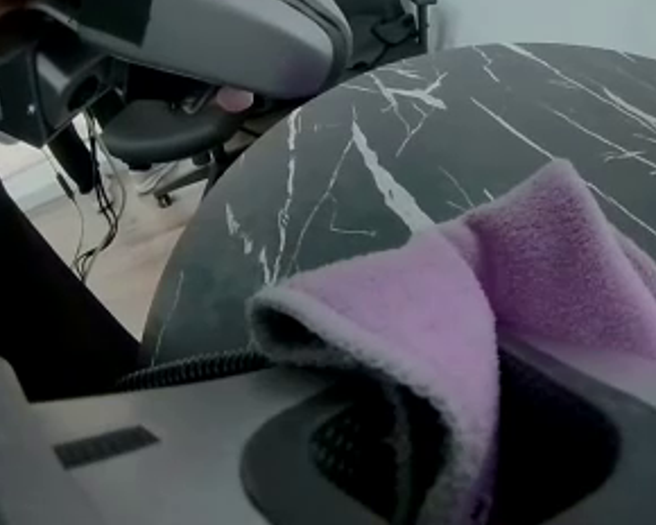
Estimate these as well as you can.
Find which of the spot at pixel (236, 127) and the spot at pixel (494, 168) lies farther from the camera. the spot at pixel (236, 127)
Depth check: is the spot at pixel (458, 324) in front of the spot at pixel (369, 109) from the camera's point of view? yes
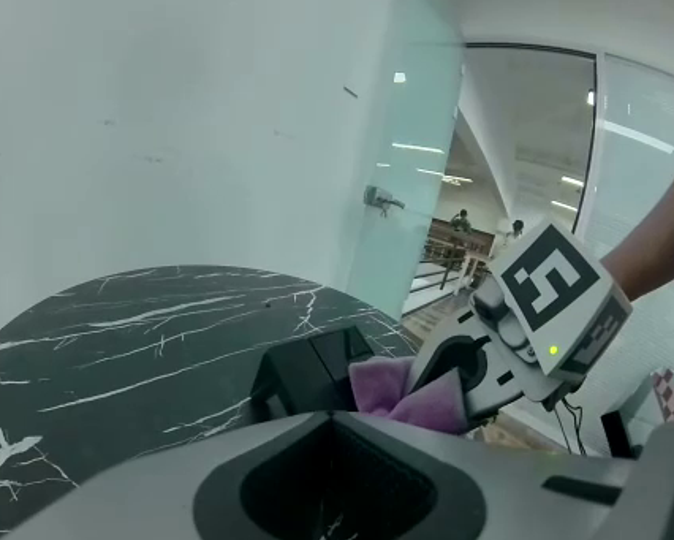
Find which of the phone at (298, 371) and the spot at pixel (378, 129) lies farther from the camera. the spot at pixel (378, 129)
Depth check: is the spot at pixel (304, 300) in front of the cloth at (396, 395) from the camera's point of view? no
